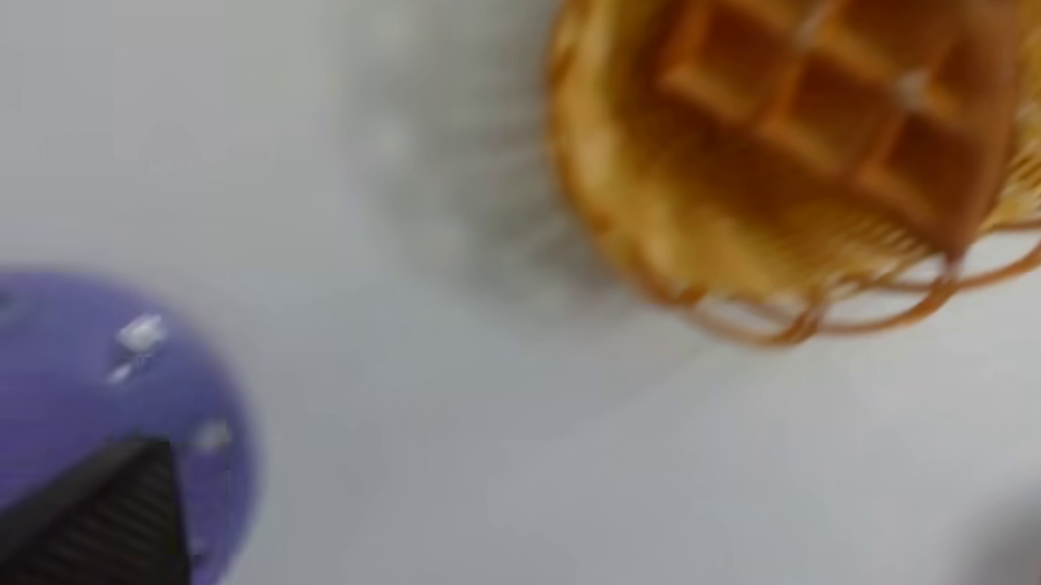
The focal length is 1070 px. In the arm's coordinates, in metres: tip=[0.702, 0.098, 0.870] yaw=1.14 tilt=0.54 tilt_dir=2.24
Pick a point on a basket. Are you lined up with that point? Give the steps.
Basket: pixel (610, 174)
Going straight down, the gripper lands at: (445, 423)
Offset right in the picture ≈ 0.031 m
Offset up in the picture ≈ 0.054 m
Picture right, in the arm's axes = (cos(yaw), sin(yaw)) = (cos(1.14), sin(1.14)) = (0.418, 0.909)
Picture up, in the arm's axes = (-sin(yaw), cos(yaw)) = (-0.909, 0.418)
Move = offset right × picture right + offset up × picture up = 0.031 × (0.418, 0.909) + 0.054 × (-0.909, 0.418) = (-0.036, 0.051) m
Target = tip + move = (0.702, 0.098) + (-0.036, 0.051) = (0.666, 0.149) m
Length of the move = √((-0.036)² + 0.051²) = 0.062 m
Lined up (within 0.02 m)? 0.062 ≥ 0.02, so no
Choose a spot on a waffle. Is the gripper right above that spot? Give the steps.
Waffle: pixel (831, 52)
Going straight down, the gripper lands at: (445, 423)
Offset right in the picture ≈ 0.062 m
Offset up in the picture ≈ 0.073 m
Picture right, in the arm's axes = (cos(yaw), sin(yaw)) = (cos(1.14), sin(1.14)) = (0.418, 0.909)
Picture up, in the arm's axes = (-sin(yaw), cos(yaw)) = (-0.909, 0.418)
Move = offset right × picture right + offset up × picture up = 0.062 × (0.418, 0.909) + 0.073 × (-0.909, 0.418) = (-0.040, 0.087) m
Target = tip + move = (0.702, 0.098) + (-0.040, 0.087) = (0.662, 0.185) m
Length of the move = √((-0.040)² + 0.087²) = 0.096 m
Lined up (within 0.02 m)? 0.096 ≥ 0.02, so no
